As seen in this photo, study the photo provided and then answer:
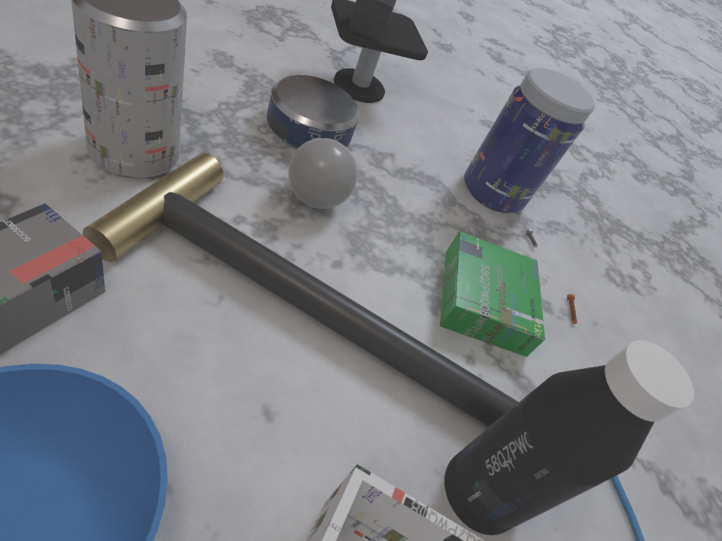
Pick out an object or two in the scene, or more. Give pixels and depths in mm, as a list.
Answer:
- can [310,111]: 452 mm
- jar [528,140]: 440 mm

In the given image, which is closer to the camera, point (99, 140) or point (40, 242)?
point (40, 242)

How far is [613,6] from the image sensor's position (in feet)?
4.037

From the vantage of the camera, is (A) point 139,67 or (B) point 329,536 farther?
(A) point 139,67

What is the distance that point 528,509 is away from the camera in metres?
0.254

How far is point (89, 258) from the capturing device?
280mm

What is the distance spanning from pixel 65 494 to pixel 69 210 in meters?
0.193

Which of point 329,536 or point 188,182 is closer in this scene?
point 329,536

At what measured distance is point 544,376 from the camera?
0.382 m

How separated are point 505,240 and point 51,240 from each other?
14.46 inches

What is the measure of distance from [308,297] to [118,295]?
11.9 cm

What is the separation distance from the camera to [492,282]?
391mm

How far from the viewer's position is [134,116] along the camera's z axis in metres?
0.338

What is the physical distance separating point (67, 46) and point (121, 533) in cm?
43.1

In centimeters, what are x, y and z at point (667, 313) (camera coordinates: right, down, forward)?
(29.5, 4.2, 48.3)

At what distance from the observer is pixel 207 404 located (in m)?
0.288

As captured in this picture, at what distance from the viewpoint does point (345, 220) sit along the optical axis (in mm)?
425

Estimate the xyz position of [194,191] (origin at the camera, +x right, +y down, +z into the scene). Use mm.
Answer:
(-121, -58, 366)
